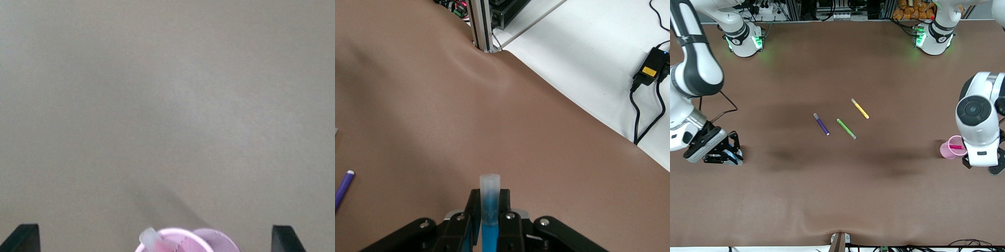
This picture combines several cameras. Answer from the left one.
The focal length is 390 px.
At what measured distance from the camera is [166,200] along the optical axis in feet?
1.52

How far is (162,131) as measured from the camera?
0.48 m

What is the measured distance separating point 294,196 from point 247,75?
0.475ft

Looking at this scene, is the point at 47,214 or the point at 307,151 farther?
the point at 47,214

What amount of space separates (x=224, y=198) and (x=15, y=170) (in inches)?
11.90

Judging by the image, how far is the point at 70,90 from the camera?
1.808ft

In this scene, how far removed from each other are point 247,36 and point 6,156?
1.226 feet

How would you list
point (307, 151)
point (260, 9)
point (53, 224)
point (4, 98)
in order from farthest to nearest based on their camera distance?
point (4, 98), point (53, 224), point (260, 9), point (307, 151)

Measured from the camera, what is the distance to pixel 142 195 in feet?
1.57

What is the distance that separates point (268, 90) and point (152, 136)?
150 mm

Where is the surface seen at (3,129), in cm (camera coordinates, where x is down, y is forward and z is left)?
(0.5, 58.5, 24.0)

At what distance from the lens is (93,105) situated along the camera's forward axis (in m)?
0.53

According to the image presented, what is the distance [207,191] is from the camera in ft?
1.47

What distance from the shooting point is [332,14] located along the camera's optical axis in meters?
0.43

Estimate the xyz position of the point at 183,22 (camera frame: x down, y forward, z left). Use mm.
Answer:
(-133, 502, -20)

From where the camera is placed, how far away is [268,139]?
16.98 inches

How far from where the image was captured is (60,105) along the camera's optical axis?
552 millimetres

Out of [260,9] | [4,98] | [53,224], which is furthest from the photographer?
[4,98]

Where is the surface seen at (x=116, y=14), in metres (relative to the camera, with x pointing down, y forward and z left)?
(-0.156, 0.546, 0.072)

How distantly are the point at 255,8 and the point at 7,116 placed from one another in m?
0.38

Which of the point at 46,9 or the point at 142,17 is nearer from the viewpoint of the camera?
the point at 142,17

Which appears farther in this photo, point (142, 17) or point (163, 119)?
point (142, 17)

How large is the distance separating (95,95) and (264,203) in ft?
0.85
